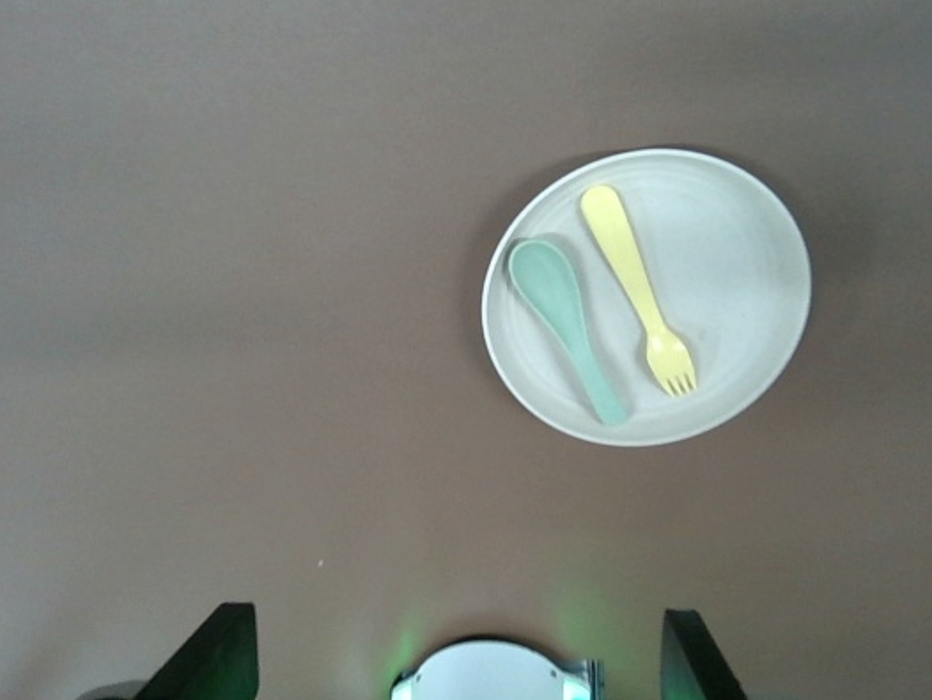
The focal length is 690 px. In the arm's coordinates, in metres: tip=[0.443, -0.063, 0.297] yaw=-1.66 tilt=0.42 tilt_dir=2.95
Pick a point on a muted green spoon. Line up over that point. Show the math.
Muted green spoon: at (543, 275)
Where the gripper would land: (504, 256)
Error right in the image ≈ 0.024 m
Error up in the image ≈ -0.012 m
Image right, in the arm's axes = (cos(yaw), sin(yaw)) = (cos(-1.66), sin(-1.66)) = (-0.089, -0.996)
Image up, in the arm's axes = (-sin(yaw), cos(yaw)) = (0.996, -0.089)
Move = error right · image right + error up · image up = 0.024 · (-0.089, -0.996) + (-0.012) · (0.996, -0.089) = (-0.014, -0.023) m
Target = tip + move = (0.443, -0.063) + (-0.014, -0.023) = (0.429, -0.086) m
Distance to move = √((-0.014)² + (-0.023)²) = 0.027 m
Lined up to begin with (within 0.02 m)? 0.027 ≥ 0.02, so no
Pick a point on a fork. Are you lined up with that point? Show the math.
Fork: at (668, 358)
Where the gripper would land: (504, 256)
Error right in the image ≈ 0.108 m
Error up in the image ≈ -0.072 m
Image right, in the arm's axes = (cos(yaw), sin(yaw)) = (cos(-1.66), sin(-1.66)) = (-0.089, -0.996)
Image up, in the arm's axes = (-sin(yaw), cos(yaw)) = (0.996, -0.089)
Move = error right · image right + error up · image up = 0.108 · (-0.089, -0.996) + (-0.072) · (0.996, -0.089) = (-0.081, -0.101) m
Target = tip + move = (0.443, -0.063) + (-0.081, -0.101) = (0.362, -0.164) m
Distance to move = √((-0.081)² + (-0.101)²) = 0.129 m
Lined up (within 0.02 m)? 0.129 ≥ 0.02, so no
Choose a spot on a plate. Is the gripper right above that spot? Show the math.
Plate: at (723, 252)
Where the gripper would land: (504, 256)
Error right in the image ≈ 0.135 m
Error up in the image ≈ 0.000 m
Image right, in the arm's axes = (cos(yaw), sin(yaw)) = (cos(-1.66), sin(-1.66)) = (-0.089, -0.996)
Image up, in the arm's axes = (-sin(yaw), cos(yaw)) = (0.996, -0.089)
Move = error right · image right + error up · image up = 0.135 · (-0.089, -0.996) + 0.000 · (0.996, -0.089) = (-0.012, -0.134) m
Target = tip + move = (0.443, -0.063) + (-0.012, -0.134) = (0.431, -0.197) m
Distance to move = √((-0.012)² + (-0.134)²) = 0.135 m
Lined up (within 0.02 m)? 0.135 ≥ 0.02, so no
